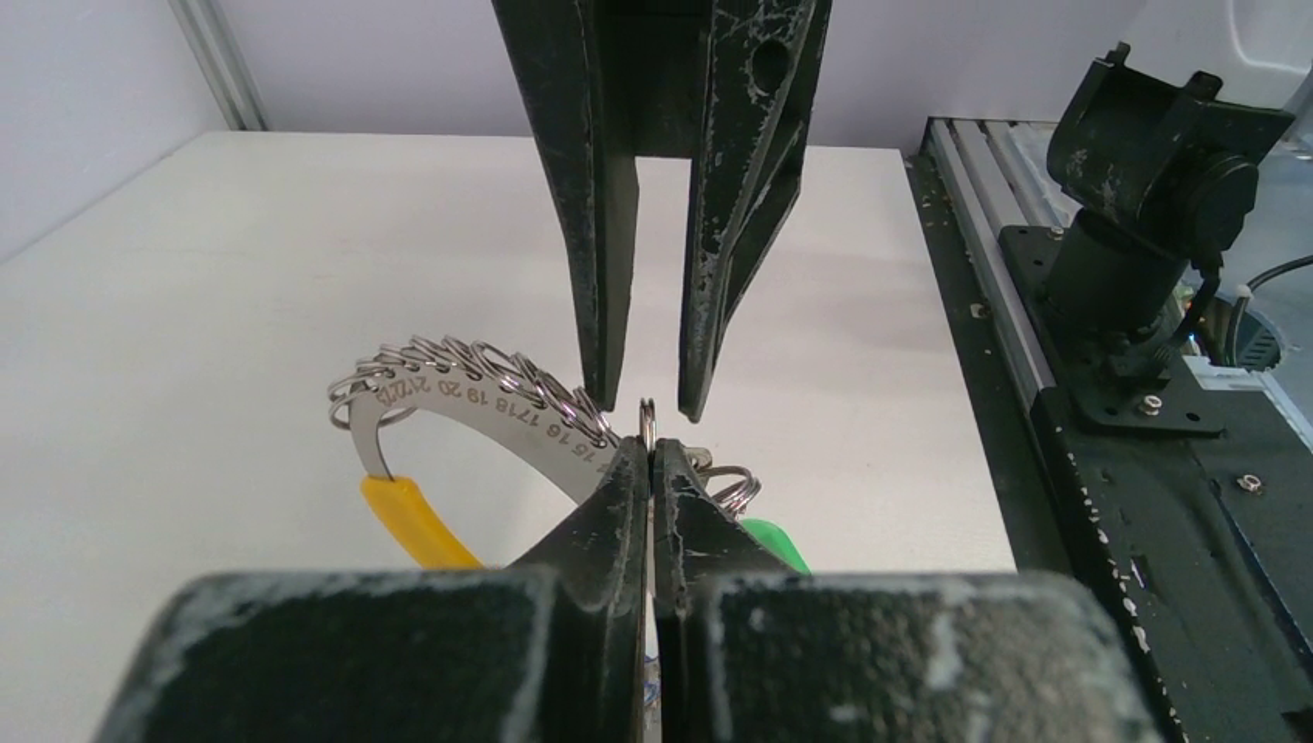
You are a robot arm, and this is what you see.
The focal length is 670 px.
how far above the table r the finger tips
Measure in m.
About 0.155 m

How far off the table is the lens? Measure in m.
About 0.270 m

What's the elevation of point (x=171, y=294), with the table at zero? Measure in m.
About 0.000 m

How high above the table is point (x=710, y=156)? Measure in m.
About 0.210 m

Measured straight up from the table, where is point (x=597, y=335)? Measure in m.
About 0.172 m

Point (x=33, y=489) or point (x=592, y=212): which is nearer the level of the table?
Point (x=33, y=489)

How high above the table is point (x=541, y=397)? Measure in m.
About 0.161 m

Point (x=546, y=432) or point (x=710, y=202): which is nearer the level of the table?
Point (x=546, y=432)

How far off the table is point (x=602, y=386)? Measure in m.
About 0.161 m

